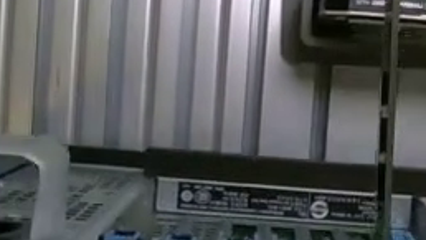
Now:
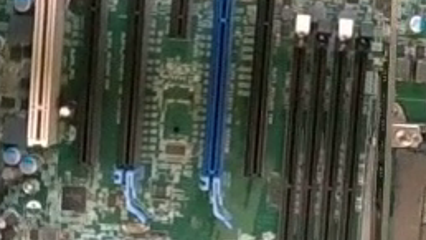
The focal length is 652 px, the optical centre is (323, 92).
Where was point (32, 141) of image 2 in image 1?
out of view
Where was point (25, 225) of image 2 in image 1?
out of view
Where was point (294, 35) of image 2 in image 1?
out of view
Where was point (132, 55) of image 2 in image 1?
out of view
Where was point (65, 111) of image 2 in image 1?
out of view
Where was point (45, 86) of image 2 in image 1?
out of view
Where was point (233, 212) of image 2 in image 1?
out of view
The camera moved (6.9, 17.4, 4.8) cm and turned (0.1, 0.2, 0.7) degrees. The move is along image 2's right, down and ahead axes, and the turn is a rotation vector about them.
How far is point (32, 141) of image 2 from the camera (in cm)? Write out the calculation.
Same point in image 1: out of view, so can't triangulate
Depth by eye ≈ 30.7 cm
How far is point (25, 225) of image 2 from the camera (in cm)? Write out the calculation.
Same point in image 1: out of view, so can't triangulate
Depth by eye ≈ 32.2 cm
